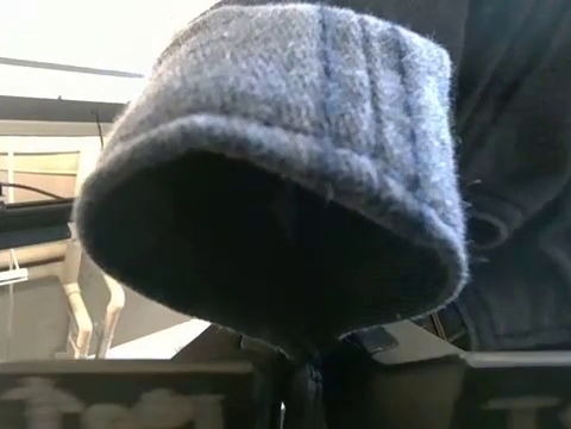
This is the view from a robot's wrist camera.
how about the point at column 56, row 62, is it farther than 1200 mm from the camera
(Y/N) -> N
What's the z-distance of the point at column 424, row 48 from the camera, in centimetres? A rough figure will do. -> 7 cm
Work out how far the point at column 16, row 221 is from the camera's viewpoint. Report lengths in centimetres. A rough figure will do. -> 52 cm
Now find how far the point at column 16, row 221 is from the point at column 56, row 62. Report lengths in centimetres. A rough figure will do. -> 52 cm
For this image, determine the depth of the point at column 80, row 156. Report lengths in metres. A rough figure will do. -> 1.70 m
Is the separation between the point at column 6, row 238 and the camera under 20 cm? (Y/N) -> N
